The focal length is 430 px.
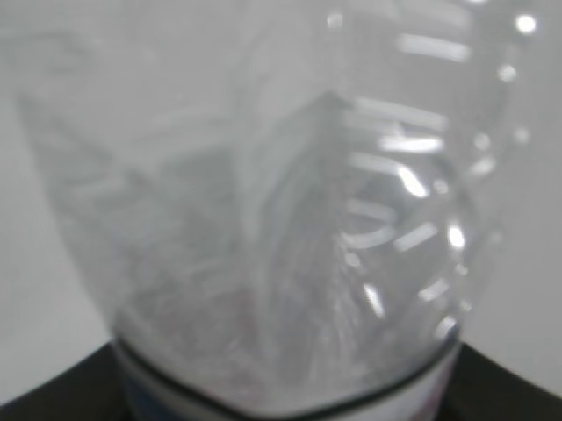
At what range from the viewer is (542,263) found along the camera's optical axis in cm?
33.1

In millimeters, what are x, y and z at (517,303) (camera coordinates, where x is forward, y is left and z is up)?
(329, -178, -82)

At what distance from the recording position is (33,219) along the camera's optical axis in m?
0.276

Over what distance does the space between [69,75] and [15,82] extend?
46 millimetres

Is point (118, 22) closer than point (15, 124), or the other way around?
point (15, 124)

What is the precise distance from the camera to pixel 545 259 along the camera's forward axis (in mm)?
331

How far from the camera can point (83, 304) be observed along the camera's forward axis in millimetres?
330

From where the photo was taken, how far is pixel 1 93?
0.254m

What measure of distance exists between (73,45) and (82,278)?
0.169 m

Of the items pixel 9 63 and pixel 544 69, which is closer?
pixel 9 63

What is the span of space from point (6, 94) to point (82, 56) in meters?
0.074

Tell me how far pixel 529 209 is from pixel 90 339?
0.366 meters

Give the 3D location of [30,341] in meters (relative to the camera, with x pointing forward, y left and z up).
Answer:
(0.279, 0.163, -0.095)

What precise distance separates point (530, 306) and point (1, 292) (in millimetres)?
359

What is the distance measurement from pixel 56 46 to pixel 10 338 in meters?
0.191

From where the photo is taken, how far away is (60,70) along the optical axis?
298 mm

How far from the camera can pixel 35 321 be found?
0.929 ft

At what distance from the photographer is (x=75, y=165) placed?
0.275 meters

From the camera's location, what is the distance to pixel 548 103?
36.0 cm

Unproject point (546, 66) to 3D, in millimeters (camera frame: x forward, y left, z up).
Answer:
(361, -219, 107)

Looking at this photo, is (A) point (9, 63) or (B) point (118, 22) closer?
(A) point (9, 63)
